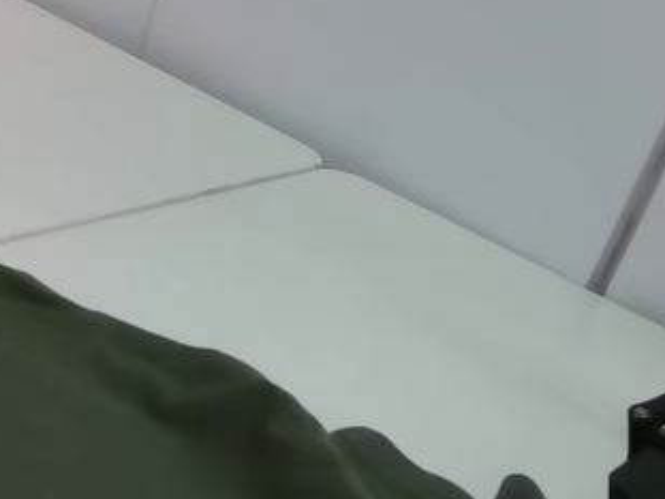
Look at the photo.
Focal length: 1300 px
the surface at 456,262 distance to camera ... 81 centimetres
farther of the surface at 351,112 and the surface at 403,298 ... the surface at 351,112
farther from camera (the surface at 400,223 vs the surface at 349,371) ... the surface at 400,223
